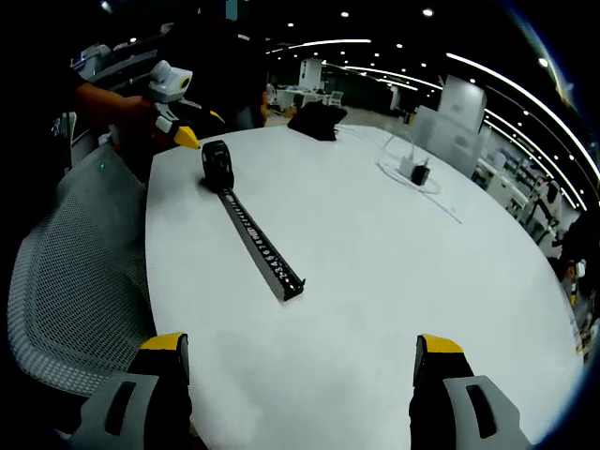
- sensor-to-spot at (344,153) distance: 0.486 m
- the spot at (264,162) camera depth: 0.402 m
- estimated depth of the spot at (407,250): 0.262 m
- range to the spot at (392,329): 0.181 m
